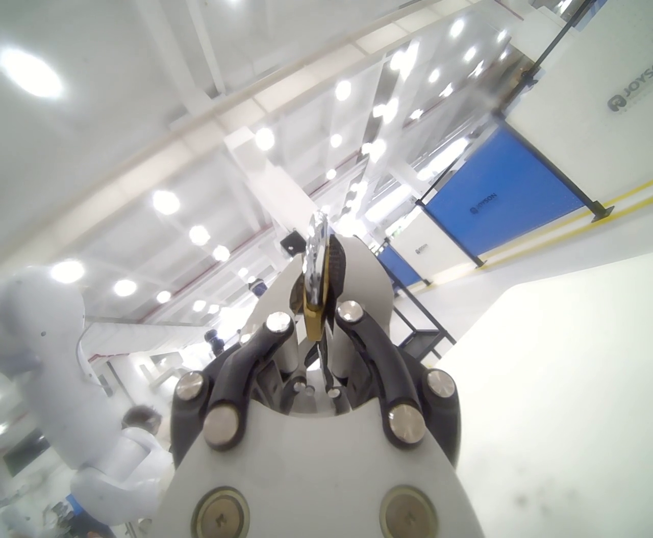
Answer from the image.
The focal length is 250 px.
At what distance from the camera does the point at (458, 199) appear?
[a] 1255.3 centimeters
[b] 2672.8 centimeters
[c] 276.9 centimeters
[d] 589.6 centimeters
c

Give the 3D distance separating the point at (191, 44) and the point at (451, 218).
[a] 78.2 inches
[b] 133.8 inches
b

